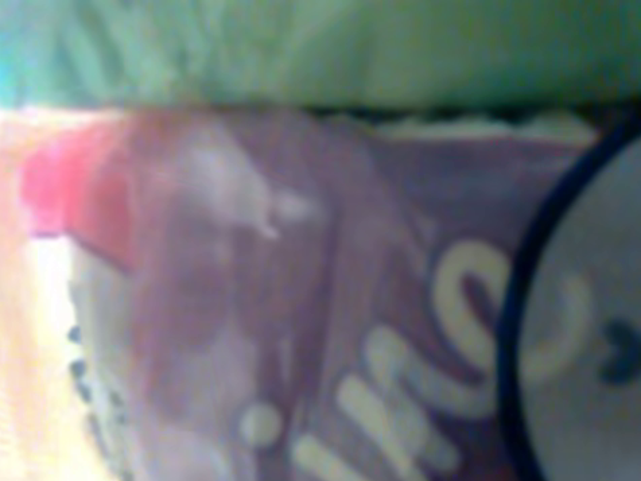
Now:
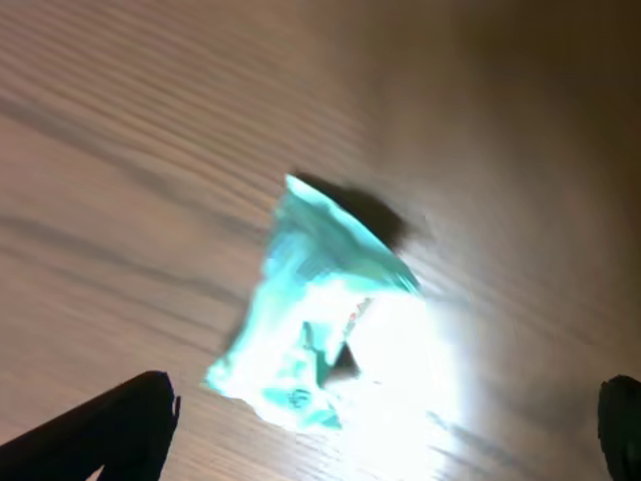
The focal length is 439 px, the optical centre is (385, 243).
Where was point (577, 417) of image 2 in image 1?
out of view
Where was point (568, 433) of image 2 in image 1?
out of view
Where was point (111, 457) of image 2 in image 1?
on the gripper
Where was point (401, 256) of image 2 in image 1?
out of view
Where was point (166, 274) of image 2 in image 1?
out of view
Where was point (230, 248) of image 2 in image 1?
out of view
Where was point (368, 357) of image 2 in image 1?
out of view
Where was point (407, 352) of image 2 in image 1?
out of view
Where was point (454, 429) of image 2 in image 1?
out of view
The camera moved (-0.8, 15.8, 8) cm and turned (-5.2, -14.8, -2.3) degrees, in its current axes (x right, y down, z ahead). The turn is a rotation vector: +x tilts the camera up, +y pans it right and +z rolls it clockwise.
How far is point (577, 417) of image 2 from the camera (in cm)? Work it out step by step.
Same point in image 1: out of view, so can't triangulate
Estimated depth ≈ 23.8 cm
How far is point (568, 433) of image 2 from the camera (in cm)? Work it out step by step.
Same point in image 1: out of view, so can't triangulate
Estimated depth ≈ 24.1 cm
